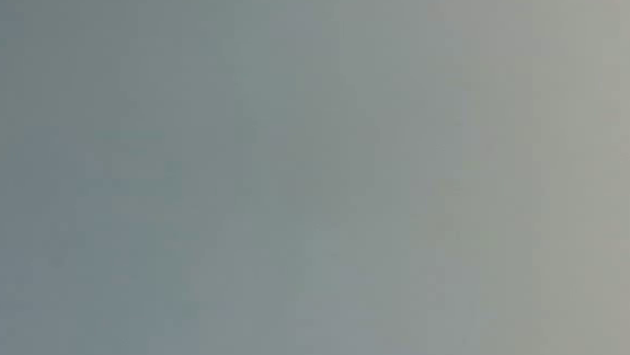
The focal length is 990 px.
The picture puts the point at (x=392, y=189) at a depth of 92.8 centimetres.
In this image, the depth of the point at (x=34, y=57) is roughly 110.7 centimetres.
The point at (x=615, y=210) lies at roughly 83.1 centimetres from the camera.
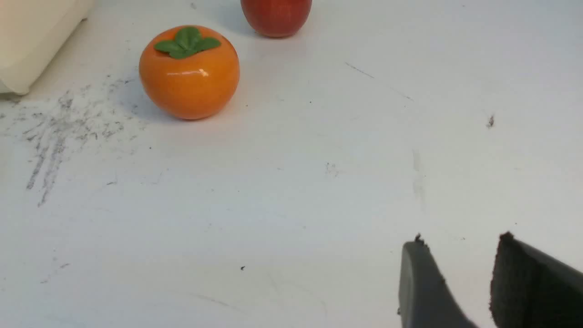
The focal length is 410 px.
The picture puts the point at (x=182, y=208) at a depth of 28.9 centimetres.
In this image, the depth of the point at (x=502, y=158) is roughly 32.7 centimetres.
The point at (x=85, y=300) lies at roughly 23.9 centimetres from the camera.
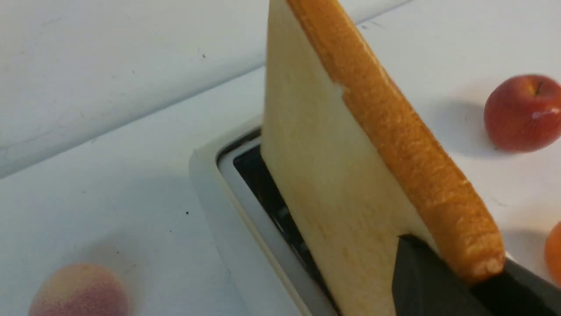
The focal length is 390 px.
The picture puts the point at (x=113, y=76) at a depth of 49.1 centimetres.
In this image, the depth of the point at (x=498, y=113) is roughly 43.4 centimetres.
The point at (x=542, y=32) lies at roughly 61.8 centimetres from the camera.
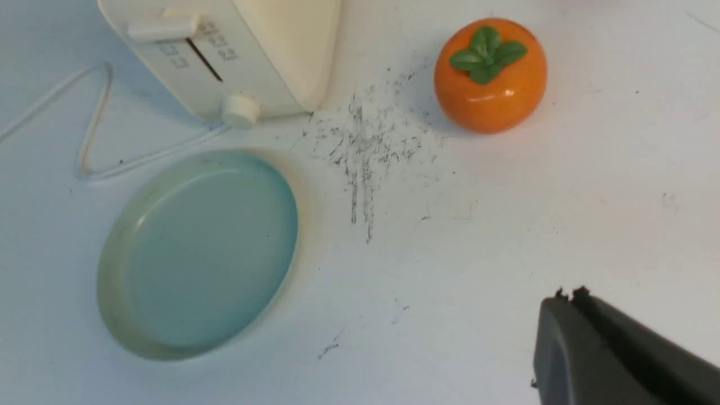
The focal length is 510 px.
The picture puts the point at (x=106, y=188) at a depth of 51.9 centimetres.
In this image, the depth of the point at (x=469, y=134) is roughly 41.4 centimetres.
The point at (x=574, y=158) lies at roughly 37.6 centimetres from the camera.
